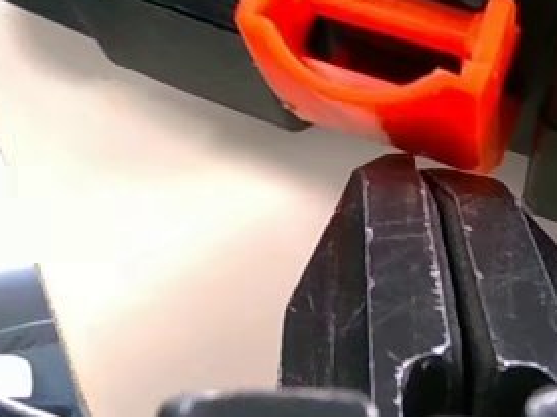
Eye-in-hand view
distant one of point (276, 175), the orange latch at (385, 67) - Point (276, 175)
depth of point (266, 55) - 3.1 in
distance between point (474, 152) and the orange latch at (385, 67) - 0.5 in
